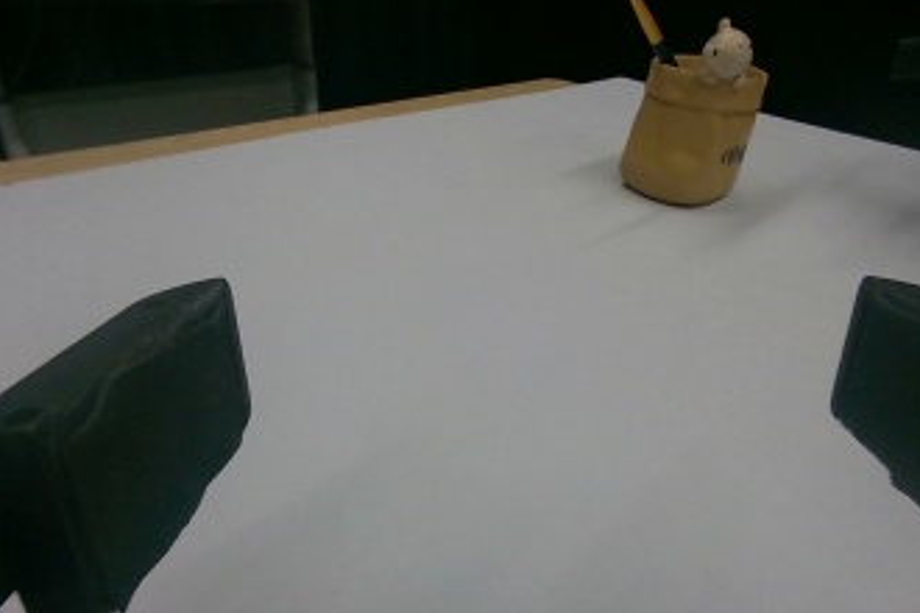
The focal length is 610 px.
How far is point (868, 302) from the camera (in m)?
0.079
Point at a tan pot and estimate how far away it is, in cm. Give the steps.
Location: (692, 121)
Opposite edges: (668, 202), (706, 83)
Size in the image = √((706 − 668)² + (202 − 83)²) = 125 px
True size ≈ 7.1 cm
Depth = focal length × true size ÷ size in the image = 610 × 7.1 ÷ 125 = 34.6 cm
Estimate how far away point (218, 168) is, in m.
0.373
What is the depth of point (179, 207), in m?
0.323
